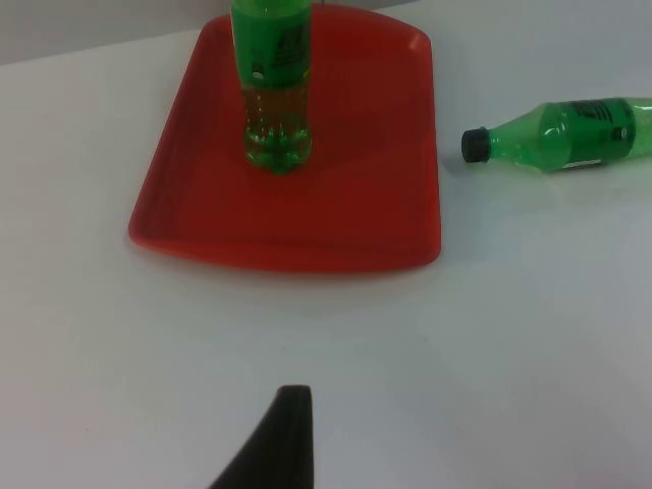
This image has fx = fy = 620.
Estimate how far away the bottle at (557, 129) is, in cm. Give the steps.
True size ≈ 5.8 cm
Opposite edges: (555, 103), (560, 169)
Size in the image = √((560 - 555)² + (169 - 103)²) = 66 px
Distance from the camera = focal length × true size / size in the image = 620 × 5.8 / 66 = 54.5 cm
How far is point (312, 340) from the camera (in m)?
0.458
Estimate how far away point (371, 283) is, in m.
0.494
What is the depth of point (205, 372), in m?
0.439
